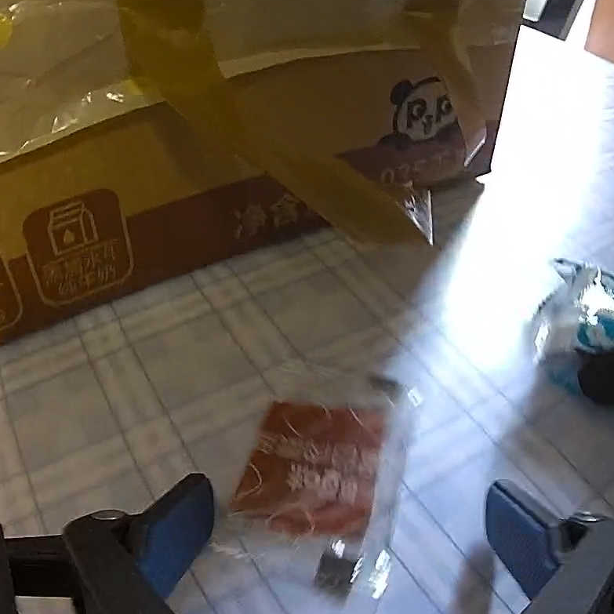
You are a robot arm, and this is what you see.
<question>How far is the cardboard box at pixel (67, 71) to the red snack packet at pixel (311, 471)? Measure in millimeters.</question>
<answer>It's about 139 mm.</answer>
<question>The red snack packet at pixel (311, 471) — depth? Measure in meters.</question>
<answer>Maybe 0.174 m.</answer>
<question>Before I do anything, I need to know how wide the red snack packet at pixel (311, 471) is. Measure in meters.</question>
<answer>About 0.039 m.</answer>
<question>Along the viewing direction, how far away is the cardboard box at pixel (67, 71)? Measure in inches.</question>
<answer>That's 5.6 in.</answer>
